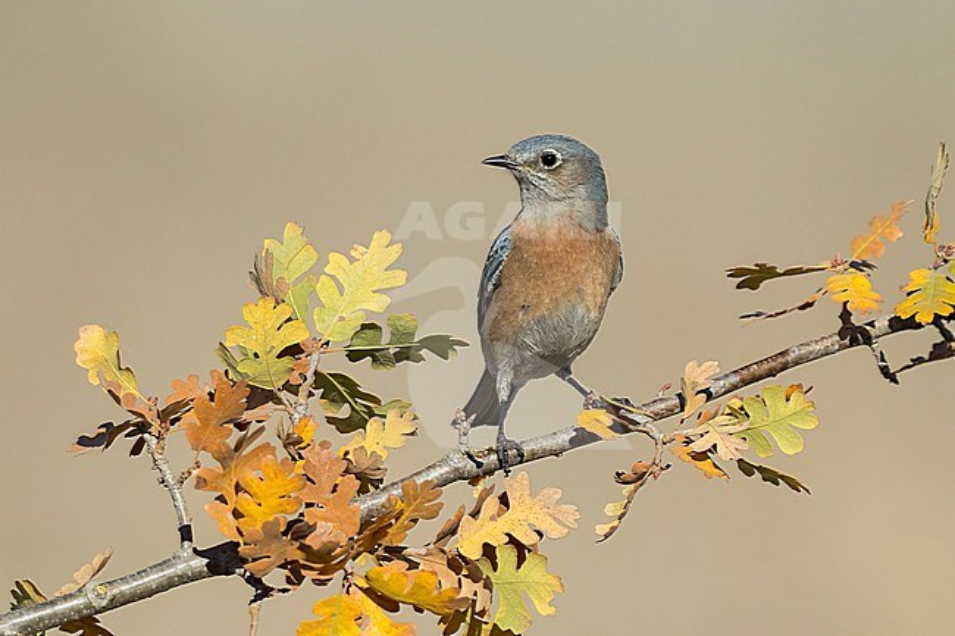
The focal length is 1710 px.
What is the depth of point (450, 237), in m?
0.712
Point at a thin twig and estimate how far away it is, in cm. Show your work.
Position in the image: (172, 489)
Endpoints: (150, 434), (191, 547)
Span in the image = √((191 - 150)² + (547 - 434)²) = 120 px
True span ≈ 4.1 cm
Depth = focal length × true span / span in the image = 1710 × 4.1 / 120 = 58.4 cm
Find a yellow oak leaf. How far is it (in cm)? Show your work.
Position in the image: (517, 517)
Endpoints: (459, 535), (575, 507)
Span in the image = √((575 - 459)² + (535 - 507)²) = 119 px
True span ≈ 3.9 cm
Depth = focal length × true span / span in the image = 1710 × 3.9 / 119 = 56.0 cm
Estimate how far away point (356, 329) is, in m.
0.600
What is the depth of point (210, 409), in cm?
54.1
